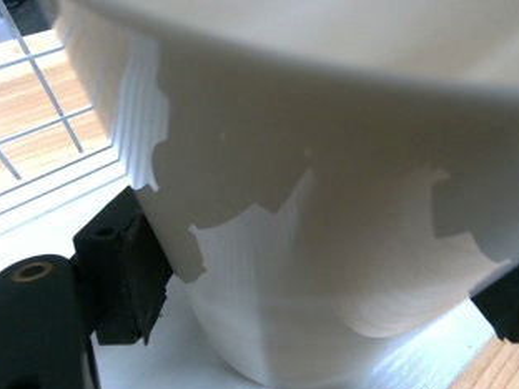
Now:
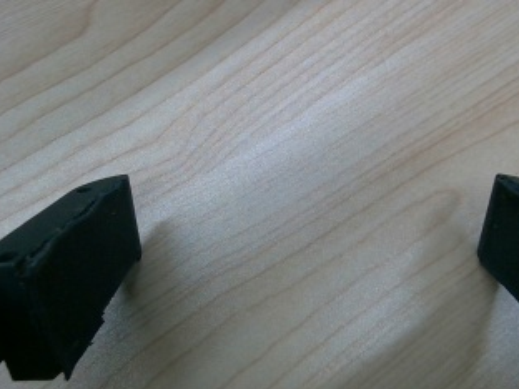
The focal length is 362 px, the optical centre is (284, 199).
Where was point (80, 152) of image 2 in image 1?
out of view
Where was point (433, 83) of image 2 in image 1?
out of view
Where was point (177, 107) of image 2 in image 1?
out of view
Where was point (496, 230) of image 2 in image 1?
on the gripper
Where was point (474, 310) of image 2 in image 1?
out of view
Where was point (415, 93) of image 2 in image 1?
out of view
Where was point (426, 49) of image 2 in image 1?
out of view
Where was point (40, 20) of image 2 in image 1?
out of view
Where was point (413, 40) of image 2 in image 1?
out of view
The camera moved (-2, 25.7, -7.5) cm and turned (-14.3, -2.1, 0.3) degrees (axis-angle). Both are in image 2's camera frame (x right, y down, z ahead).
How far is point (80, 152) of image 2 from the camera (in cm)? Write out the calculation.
In image 1: out of view, so can't triangulate
Depth ~ 10.9 cm
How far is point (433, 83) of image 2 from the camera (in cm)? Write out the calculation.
In image 1: out of view, so can't triangulate
Depth ~ 12.1 cm
